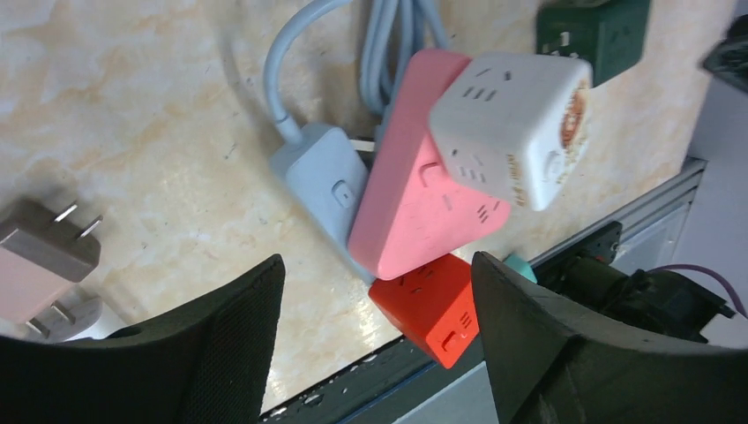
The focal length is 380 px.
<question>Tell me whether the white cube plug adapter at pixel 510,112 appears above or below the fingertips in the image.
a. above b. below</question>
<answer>a.</answer>
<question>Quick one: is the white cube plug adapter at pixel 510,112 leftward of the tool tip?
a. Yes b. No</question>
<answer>b.</answer>
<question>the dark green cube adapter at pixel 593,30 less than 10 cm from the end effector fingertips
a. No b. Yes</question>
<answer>a.</answer>
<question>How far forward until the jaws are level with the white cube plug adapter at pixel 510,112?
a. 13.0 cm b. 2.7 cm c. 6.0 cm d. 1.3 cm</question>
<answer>c.</answer>
